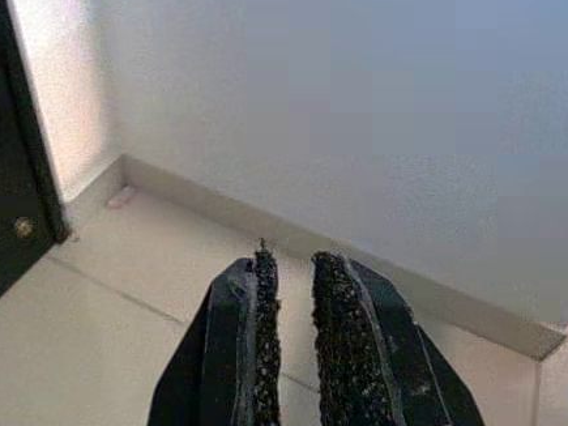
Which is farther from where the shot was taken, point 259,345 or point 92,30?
point 92,30

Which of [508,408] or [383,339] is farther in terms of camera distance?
[508,408]

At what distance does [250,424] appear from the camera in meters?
0.068

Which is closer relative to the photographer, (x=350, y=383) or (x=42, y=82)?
(x=350, y=383)

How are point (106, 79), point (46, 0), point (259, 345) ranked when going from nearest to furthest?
point (259, 345) < point (46, 0) < point (106, 79)

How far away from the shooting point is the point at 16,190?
850 mm

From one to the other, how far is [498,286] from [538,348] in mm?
146

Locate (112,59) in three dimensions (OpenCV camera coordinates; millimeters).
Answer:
(-307, -275, 926)

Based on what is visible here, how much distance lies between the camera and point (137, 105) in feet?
3.190

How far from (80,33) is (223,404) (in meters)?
0.914

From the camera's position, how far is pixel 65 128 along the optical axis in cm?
91.0

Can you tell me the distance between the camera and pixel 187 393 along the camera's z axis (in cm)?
7.2

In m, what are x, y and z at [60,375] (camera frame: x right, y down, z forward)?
(-0.367, 0.267, 0.844)

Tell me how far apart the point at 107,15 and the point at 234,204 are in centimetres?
40.9

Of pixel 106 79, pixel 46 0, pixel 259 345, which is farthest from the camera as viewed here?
pixel 106 79

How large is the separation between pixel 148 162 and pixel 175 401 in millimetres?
1028

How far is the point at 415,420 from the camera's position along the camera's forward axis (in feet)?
0.227

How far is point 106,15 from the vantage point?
0.871 m

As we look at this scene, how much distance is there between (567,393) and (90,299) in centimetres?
83.9

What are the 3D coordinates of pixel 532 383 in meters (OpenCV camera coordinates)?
(0.422, 0.291, 0.934)

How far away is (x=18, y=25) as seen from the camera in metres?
0.740

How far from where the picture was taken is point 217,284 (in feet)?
0.307

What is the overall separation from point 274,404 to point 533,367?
3.312ft
